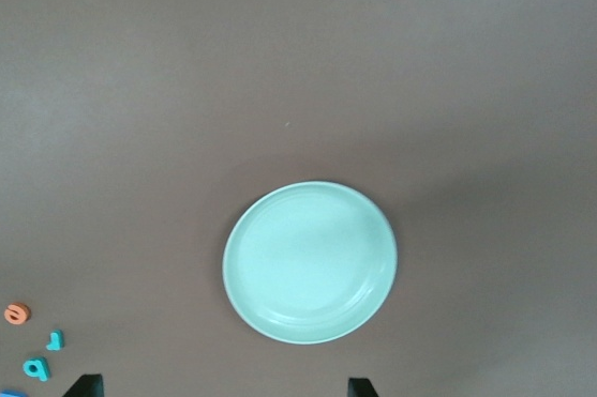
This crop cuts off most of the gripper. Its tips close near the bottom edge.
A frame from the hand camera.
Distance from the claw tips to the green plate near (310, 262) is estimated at 0.339 metres.
